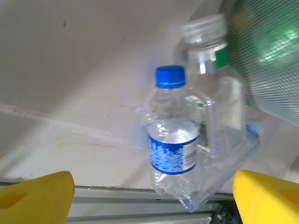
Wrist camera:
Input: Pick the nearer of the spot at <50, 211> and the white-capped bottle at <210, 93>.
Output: the spot at <50, 211>
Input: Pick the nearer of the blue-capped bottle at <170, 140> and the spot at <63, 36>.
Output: the spot at <63, 36>
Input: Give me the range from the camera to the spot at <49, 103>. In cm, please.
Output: 15.8cm
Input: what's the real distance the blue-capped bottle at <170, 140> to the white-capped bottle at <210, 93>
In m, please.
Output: 0.069m
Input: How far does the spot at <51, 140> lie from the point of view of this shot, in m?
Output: 0.172m
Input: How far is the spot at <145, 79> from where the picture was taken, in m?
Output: 0.197m
